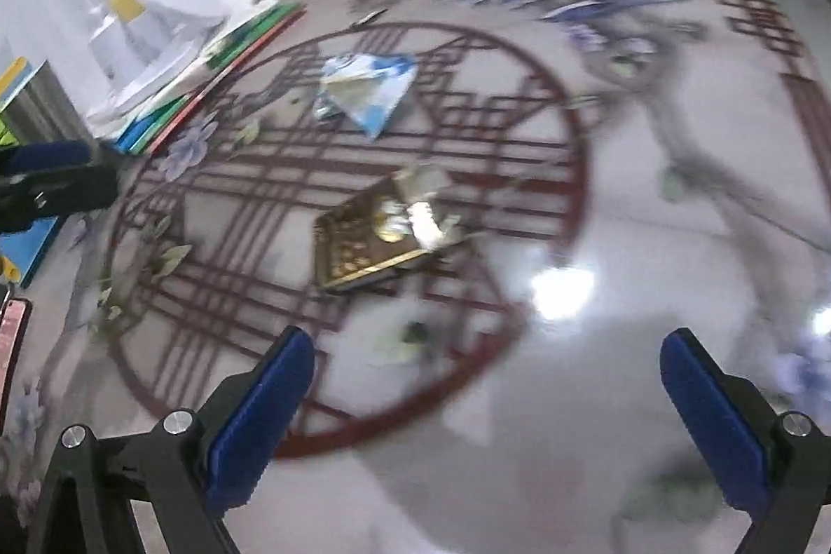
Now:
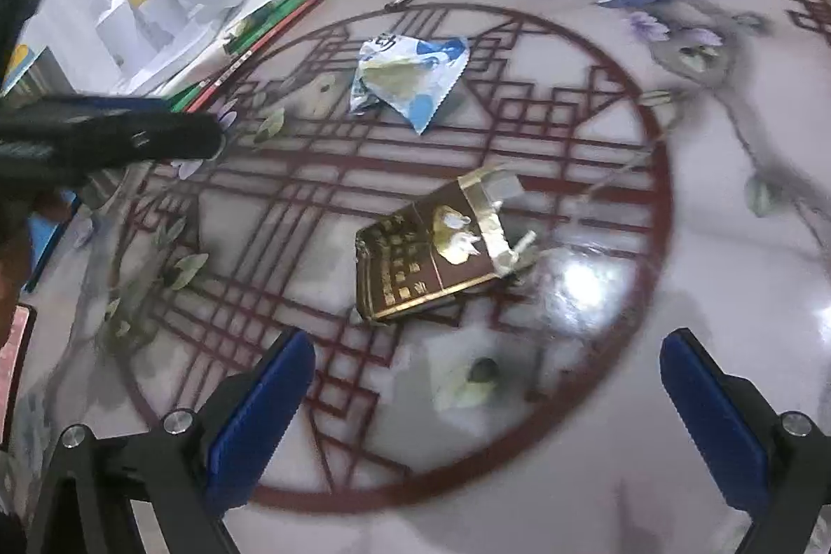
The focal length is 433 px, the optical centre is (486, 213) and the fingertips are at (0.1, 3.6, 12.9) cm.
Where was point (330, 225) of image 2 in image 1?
[295, 217]
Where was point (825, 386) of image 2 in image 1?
[735, 354]
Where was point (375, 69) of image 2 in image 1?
[336, 84]
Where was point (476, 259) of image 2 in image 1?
[409, 238]
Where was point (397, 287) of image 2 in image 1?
[344, 263]
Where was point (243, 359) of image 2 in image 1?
[218, 330]
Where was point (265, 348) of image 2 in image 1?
[238, 320]
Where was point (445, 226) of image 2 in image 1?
[384, 212]
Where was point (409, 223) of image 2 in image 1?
[355, 211]
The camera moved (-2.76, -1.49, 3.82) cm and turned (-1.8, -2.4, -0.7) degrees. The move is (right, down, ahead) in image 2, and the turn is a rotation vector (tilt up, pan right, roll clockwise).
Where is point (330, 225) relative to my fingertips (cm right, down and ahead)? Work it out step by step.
In image 1: (295, 217)
Lens distortion: small
Without the rotation = (295, 217) rotated by (1.8, 2.4, 0.7) degrees = (316, 201)
Disparity in y = 201 - 225 = -24 px
Pixels from centre = 201 - 213 = -12 px
Depth = (focal length · move down - pixels from centre · move ahead) / disparity = (433 · (-1.49) - (-12) · 3.82) / (-24) = (-645.17 - (-45.84)) / (-24) = -599.33 / (-24) = 25.0 cm
Right of the camera ≈ -9.5 cm
Down from the camera ≈ 0.7 cm
From the fingertips = (right, down, depth) - fingertips = (-9.5, 0.7, 25.0) - (0.1, 3.6, 12.9) = (-9.6, -2.9, 12.1) cm
Would closing now pinch that exact spot? no
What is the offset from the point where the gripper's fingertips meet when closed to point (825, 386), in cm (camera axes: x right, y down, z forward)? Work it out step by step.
In image 1: (735, 354)
Lens distortion: too large to triangulate
Estimated depth ≈ 14.6 cm
Right of the camera ≈ 16.2 cm
Down from the camera ≈ 8.3 cm
From the fingertips = (right, down, depth) - fingertips = (16.2, 8.3, 14.6) - (0.1, 3.6, 12.9) = (16.1, 4.7, 1.7) cm
Would closing now pinch that exact spot? no
